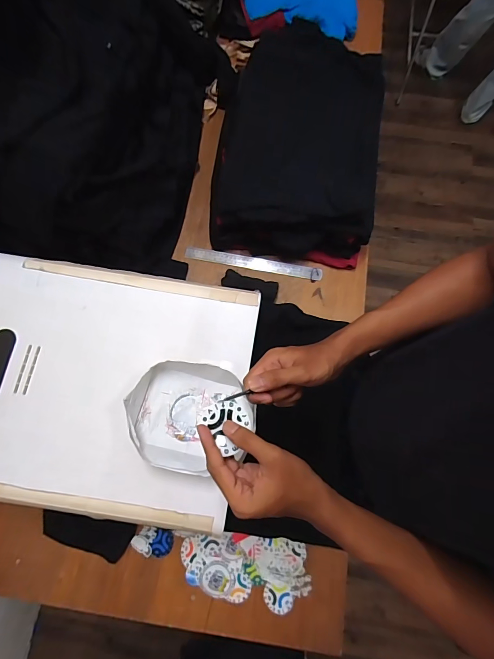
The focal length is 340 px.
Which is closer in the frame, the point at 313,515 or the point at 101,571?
the point at 313,515

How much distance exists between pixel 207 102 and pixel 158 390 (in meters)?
0.802

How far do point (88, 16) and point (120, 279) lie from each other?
1.535ft

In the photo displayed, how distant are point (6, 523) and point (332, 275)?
86.5 cm

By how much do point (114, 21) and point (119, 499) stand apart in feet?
2.749

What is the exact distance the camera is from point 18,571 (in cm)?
65.5

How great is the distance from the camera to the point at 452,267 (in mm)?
426

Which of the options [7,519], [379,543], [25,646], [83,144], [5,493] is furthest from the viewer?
[25,646]

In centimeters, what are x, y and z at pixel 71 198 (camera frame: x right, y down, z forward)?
(-31.5, -23.6, 62.9)

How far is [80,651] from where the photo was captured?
1.290 meters

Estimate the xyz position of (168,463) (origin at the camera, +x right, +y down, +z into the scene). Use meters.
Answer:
(-0.113, 0.197, 0.497)

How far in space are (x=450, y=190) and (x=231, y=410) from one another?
1.935 metres

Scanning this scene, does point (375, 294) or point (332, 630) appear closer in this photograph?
point (332, 630)

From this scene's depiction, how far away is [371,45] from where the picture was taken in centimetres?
104.2

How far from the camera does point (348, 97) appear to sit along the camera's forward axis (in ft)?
2.616

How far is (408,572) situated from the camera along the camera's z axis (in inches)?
12.77

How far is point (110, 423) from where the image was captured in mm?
556

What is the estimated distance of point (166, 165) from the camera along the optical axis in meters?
0.754

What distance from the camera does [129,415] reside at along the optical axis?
1.707 ft

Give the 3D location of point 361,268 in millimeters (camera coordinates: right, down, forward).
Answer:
(273, -143, 792)

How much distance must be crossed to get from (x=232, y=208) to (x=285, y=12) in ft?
2.150

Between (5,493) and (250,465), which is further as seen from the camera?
(5,493)

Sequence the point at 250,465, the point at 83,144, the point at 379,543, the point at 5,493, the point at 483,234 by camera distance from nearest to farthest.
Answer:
the point at 379,543, the point at 250,465, the point at 5,493, the point at 83,144, the point at 483,234
